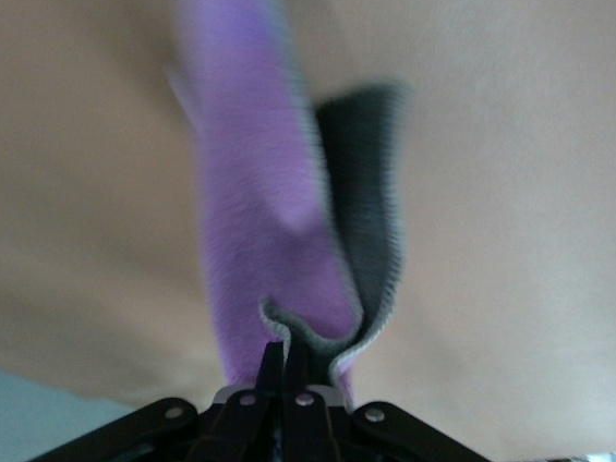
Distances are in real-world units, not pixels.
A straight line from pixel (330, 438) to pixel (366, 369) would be 66.7 centimetres long.
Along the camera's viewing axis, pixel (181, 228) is 44.0 centimetres out.
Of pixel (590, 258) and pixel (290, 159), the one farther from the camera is pixel (590, 258).
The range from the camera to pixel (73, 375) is 75.2 centimetres.
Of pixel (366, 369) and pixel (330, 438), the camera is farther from pixel (366, 369).
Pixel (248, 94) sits 23.1 centimetres from the camera.
